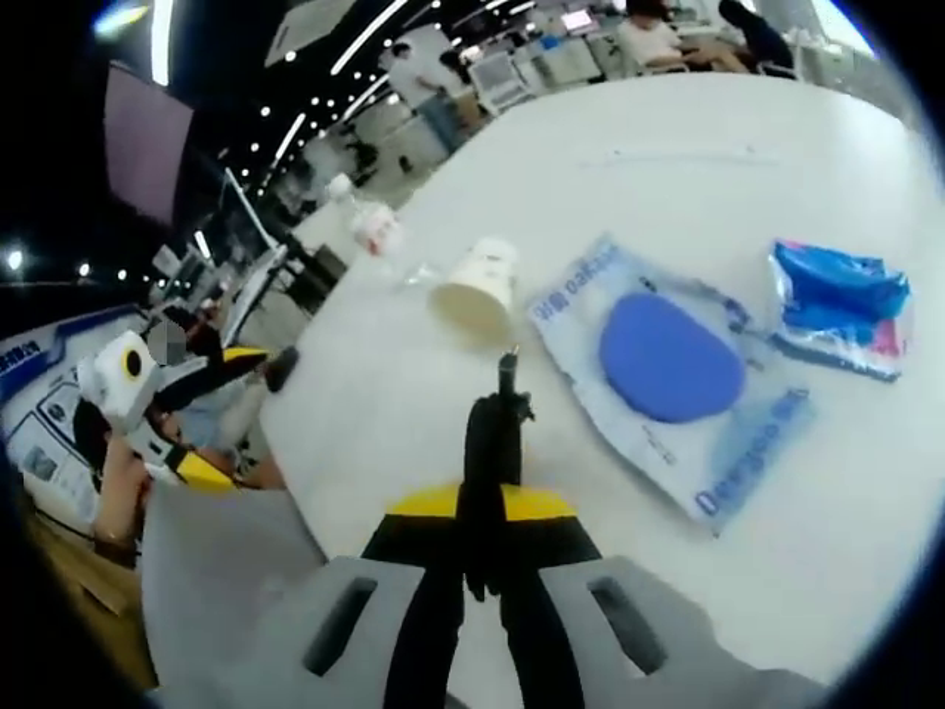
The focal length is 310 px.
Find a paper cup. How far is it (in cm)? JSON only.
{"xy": [474, 299], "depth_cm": 23.9}
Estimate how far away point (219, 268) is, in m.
2.86
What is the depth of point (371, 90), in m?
3.54
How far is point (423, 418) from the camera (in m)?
0.27
